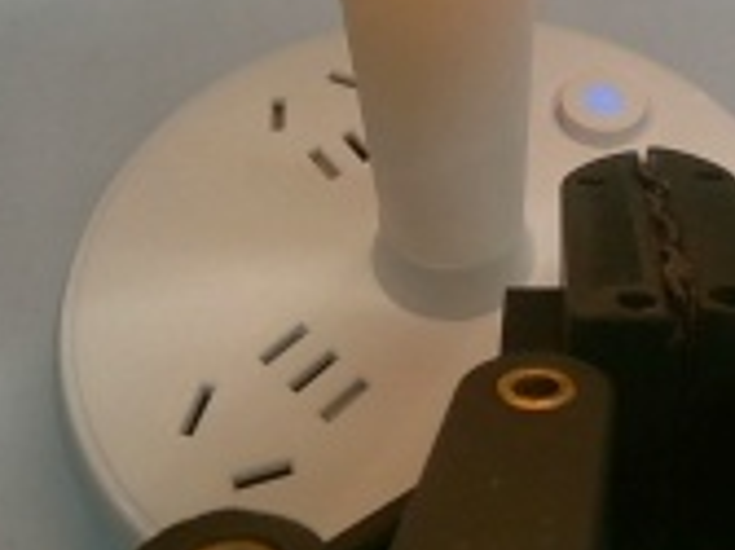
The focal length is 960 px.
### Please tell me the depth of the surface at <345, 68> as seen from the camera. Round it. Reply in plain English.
Estimated at 18 cm.

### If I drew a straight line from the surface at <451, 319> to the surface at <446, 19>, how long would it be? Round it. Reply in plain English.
~6 cm

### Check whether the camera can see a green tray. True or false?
false

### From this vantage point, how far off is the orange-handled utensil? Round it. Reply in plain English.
I don't see the orange-handled utensil anywhere in the frame.

